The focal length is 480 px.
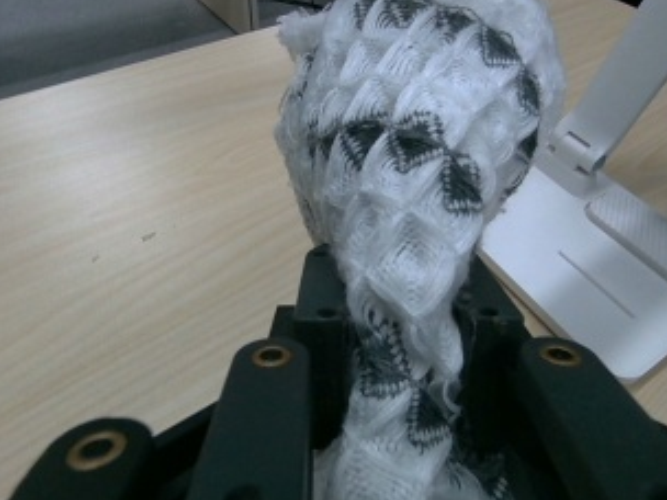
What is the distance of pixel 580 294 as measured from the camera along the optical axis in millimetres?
264

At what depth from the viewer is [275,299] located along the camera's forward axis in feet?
0.887

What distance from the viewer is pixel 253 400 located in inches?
2.45

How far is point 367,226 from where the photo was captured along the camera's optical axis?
78mm

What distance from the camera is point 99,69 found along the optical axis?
5.188 ft

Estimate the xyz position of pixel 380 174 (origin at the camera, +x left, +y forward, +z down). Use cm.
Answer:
(-0.8, 7.7, -1.2)

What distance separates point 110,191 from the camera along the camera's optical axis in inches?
12.61

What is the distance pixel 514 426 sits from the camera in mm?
75

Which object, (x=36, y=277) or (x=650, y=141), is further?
(x=650, y=141)

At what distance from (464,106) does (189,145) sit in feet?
1.021

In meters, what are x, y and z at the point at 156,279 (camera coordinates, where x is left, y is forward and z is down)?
(0.101, 0.276, 0.017)

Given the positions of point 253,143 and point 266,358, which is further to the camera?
point 253,143

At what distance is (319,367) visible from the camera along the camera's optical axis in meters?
0.078

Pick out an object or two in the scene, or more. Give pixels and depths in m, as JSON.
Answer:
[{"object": "white-and-black cloth", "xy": [413, 148], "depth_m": 0.077}]

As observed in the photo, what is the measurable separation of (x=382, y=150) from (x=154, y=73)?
0.401m

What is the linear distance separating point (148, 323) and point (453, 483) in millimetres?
214

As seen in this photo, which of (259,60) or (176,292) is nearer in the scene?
(176,292)

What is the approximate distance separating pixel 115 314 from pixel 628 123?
0.321 meters
